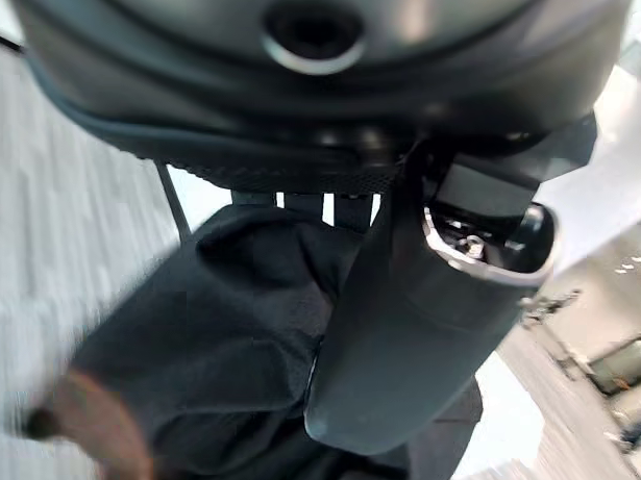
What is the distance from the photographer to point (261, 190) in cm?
8.2

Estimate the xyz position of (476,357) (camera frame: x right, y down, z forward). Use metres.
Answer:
(0.032, 0.024, 0.063)

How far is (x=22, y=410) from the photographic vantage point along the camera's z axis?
0.331 feet

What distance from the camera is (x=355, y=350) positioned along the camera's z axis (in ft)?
0.23

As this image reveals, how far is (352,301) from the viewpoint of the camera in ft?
0.23

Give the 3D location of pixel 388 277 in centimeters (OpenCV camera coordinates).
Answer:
(1.3, 0.7, 6.0)

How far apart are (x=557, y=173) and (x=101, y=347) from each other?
0.12 m

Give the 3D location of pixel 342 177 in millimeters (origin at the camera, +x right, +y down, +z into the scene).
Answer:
(5, -14, 71)

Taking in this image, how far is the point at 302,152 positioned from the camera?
6.1cm

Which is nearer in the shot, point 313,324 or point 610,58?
point 610,58

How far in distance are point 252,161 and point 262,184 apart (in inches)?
0.50

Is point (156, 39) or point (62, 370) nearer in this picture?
point (156, 39)

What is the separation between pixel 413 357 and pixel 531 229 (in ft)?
0.12

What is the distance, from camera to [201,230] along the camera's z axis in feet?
0.36

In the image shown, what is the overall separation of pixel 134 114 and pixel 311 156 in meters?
0.03

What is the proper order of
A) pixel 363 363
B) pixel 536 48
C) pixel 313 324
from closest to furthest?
pixel 536 48, pixel 363 363, pixel 313 324

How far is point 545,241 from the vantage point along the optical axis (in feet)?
0.19

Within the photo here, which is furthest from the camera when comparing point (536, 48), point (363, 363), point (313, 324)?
point (313, 324)

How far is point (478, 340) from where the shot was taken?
0.06m

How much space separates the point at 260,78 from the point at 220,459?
0.11 meters

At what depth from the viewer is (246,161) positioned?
6.6 centimetres

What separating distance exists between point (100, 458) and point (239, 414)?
1.66 inches

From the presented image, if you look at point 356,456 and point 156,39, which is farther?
point 356,456
